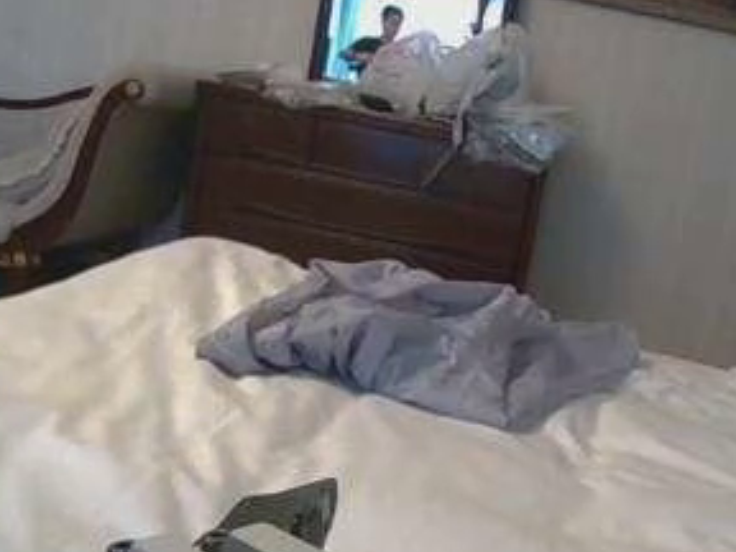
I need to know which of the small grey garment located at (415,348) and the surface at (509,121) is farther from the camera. surface at (509,121)
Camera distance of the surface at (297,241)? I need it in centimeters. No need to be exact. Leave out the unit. 333
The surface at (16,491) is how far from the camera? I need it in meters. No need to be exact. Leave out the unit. 0.80
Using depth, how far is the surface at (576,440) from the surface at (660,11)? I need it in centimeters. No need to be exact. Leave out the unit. 267
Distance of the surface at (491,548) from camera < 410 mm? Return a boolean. False
